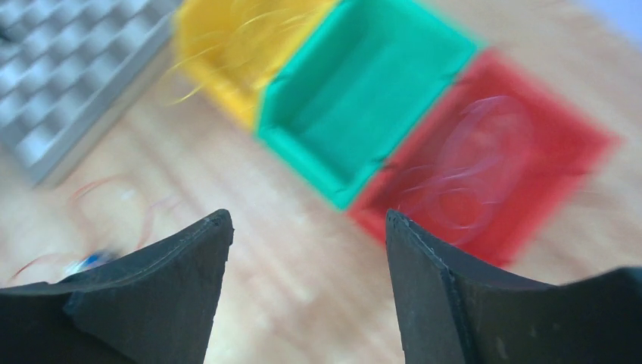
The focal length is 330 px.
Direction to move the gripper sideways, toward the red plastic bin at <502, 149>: right.
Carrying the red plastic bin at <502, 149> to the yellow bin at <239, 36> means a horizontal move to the left in the frame.
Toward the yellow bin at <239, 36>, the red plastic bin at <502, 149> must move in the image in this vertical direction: up.
